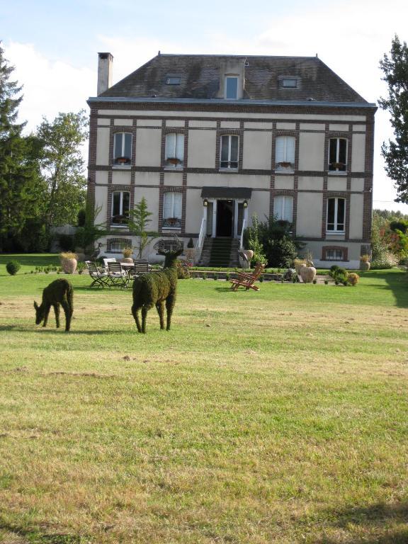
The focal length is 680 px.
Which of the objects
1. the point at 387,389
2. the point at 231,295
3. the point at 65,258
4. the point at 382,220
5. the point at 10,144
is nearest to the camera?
the point at 387,389

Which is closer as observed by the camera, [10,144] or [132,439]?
[132,439]

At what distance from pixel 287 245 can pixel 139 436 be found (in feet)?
91.3

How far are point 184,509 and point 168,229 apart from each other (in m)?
32.1

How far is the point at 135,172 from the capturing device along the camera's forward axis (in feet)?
118

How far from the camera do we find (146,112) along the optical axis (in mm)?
35781

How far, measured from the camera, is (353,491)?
14.3 feet

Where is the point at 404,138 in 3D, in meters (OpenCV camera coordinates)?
(11.05, -7.35, 37.22)

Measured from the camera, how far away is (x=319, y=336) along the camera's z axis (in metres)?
11.6

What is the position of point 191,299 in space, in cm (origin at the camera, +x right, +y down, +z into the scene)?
(-32, 73, 1767)

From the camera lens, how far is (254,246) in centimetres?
3133

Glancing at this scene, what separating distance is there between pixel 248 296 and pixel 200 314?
16.7ft

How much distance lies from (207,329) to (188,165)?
24.7 metres

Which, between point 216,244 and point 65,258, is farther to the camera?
point 216,244

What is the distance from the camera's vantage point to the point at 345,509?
4.11 meters

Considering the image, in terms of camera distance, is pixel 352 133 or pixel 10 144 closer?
pixel 352 133

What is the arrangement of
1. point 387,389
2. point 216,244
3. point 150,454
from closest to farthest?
point 150,454, point 387,389, point 216,244

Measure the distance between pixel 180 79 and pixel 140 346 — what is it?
96.6 feet

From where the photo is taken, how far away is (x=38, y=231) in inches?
1822

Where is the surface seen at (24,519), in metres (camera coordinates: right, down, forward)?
(-1.04, 1.44, 3.94)

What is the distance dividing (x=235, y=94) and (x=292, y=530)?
111 ft

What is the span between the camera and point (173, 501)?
13.8ft

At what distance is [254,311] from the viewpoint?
1548 centimetres
